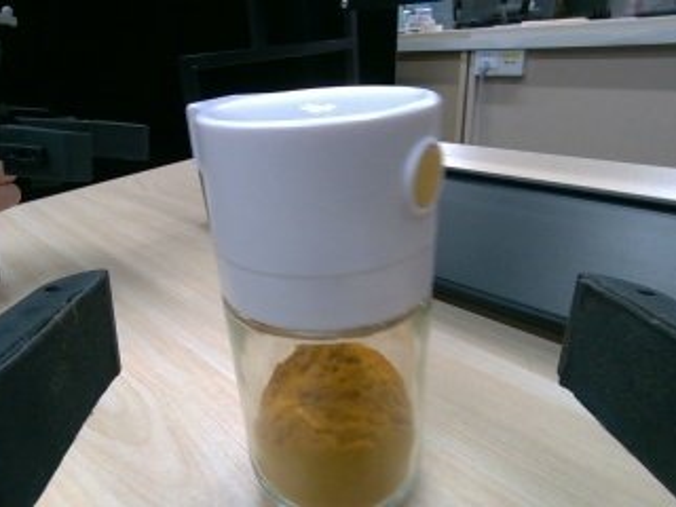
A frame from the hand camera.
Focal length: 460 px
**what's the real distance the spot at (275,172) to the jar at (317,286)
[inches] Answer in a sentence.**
Measured in 3D, the distance from the spot at (275,172) to the jar at (317,286) is 1.1 inches.

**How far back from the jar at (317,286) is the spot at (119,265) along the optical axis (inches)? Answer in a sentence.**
The range offset of the spot at (119,265) beyond the jar at (317,286) is 8.6 inches.

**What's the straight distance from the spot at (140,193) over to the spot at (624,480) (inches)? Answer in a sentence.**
As the crow flies, the spot at (140,193) to the spot at (624,480) is 18.7 inches.

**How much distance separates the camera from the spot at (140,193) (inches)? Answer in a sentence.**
The spot at (140,193) appears at a camera distance of 19.3 inches.

